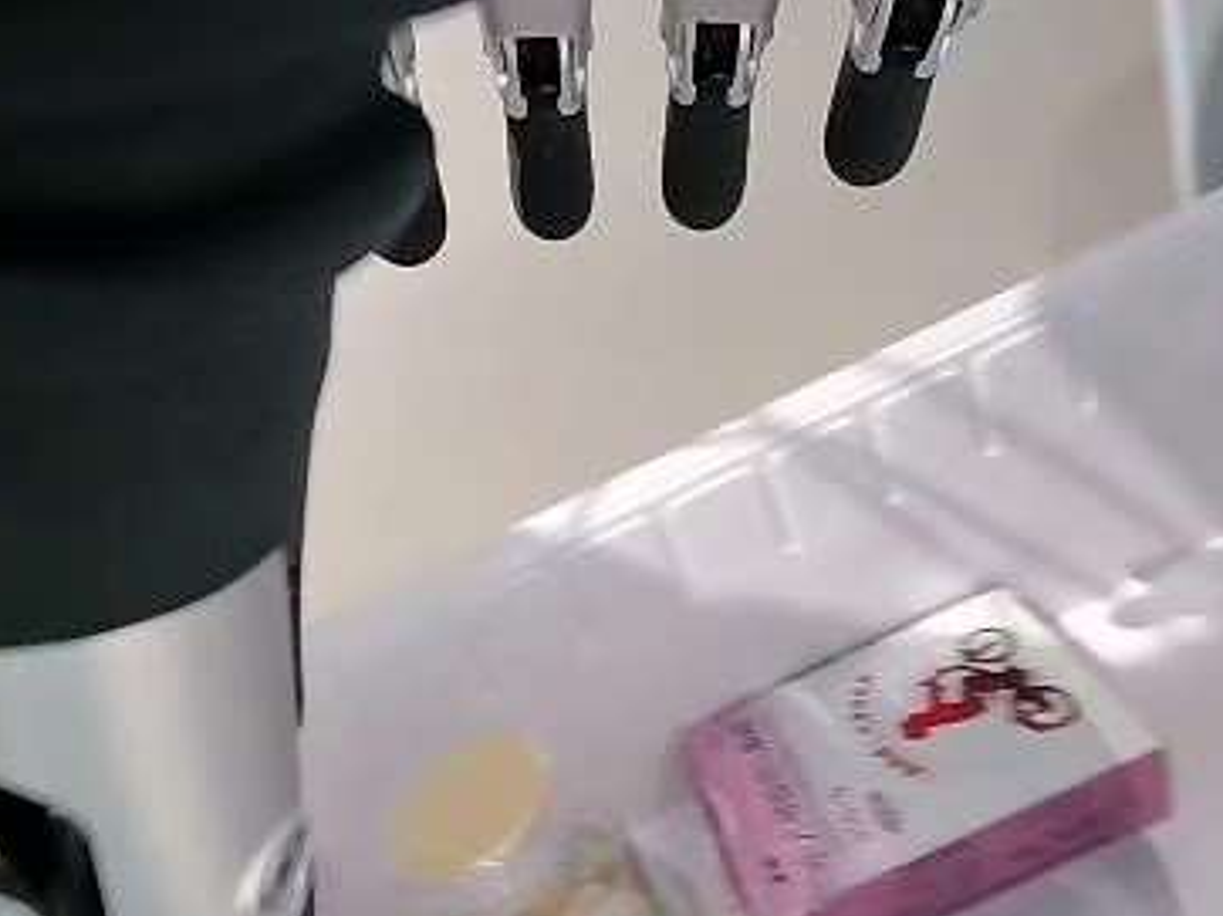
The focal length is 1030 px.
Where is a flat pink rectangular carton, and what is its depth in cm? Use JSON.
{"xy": [927, 779], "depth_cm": 26.6}
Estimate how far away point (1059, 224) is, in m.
0.593
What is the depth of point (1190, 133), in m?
0.333
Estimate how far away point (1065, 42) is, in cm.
54.1
